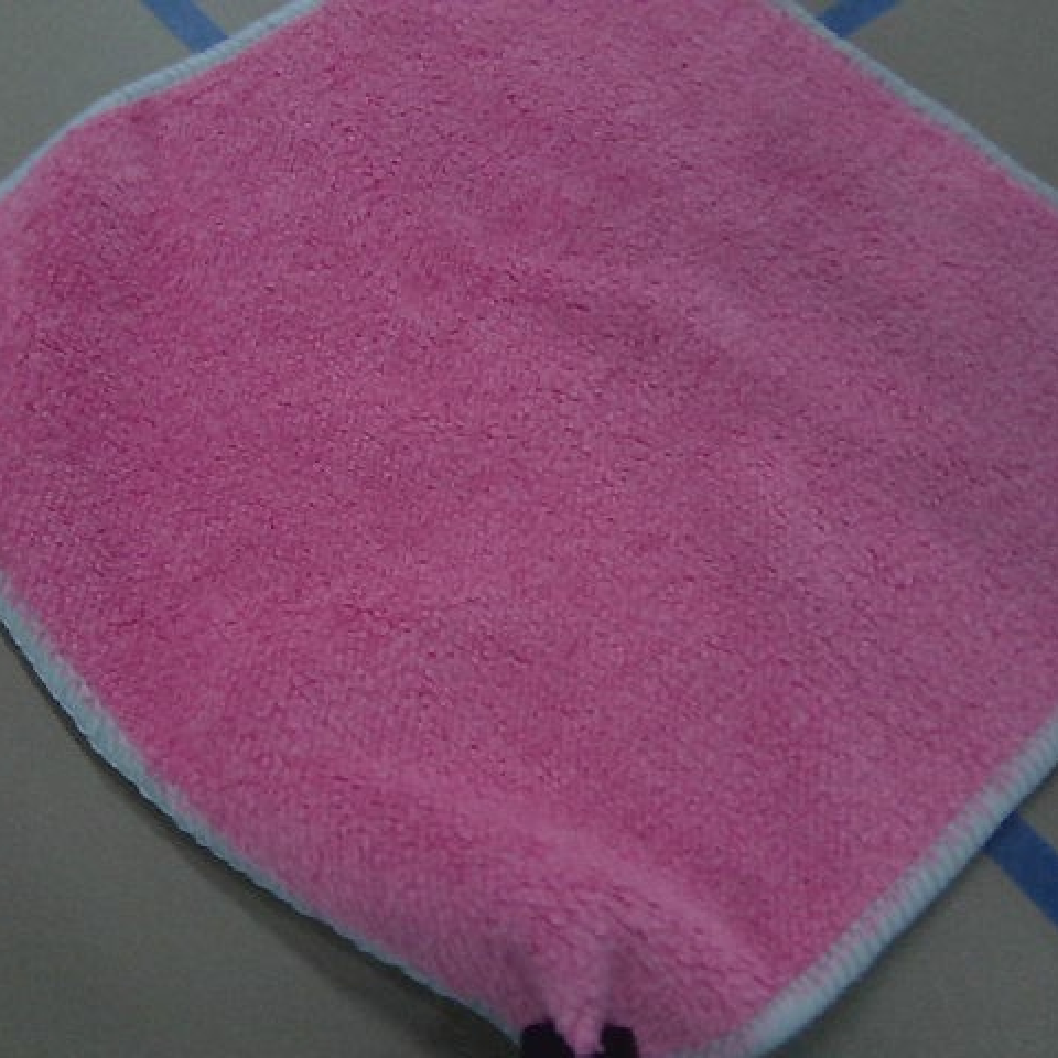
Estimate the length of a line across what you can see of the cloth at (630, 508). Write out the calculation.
Physical span ≈ 25.2 cm
Endpoints: (145, 79), (994, 830)
Span in the image = sqrt((994 - 145)^2 + (830 - 79)^2) = 1133 px
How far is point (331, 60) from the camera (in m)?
0.26
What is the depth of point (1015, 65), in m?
0.26
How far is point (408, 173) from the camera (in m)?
0.24
